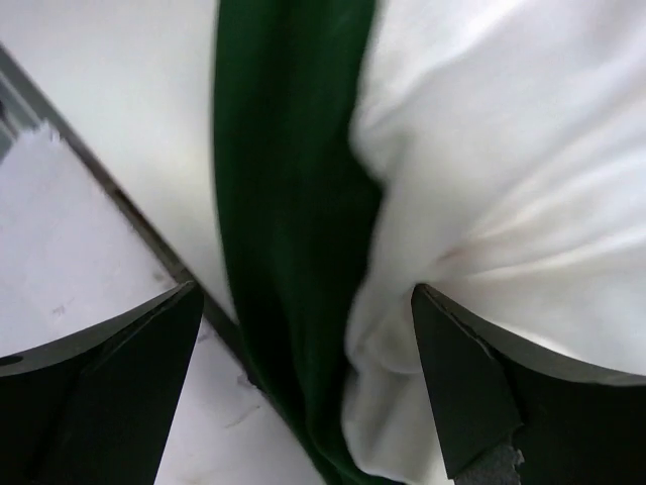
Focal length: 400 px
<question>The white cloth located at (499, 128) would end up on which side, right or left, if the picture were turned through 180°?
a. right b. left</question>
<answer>b</answer>
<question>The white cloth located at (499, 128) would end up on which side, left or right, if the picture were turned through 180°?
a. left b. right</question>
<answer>a</answer>
